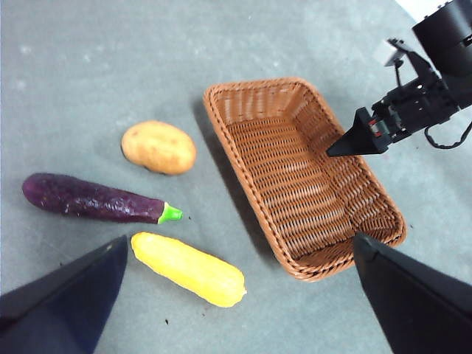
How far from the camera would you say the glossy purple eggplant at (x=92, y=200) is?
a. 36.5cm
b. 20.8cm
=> a
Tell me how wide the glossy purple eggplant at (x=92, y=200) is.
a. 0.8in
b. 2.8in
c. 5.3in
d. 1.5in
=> d
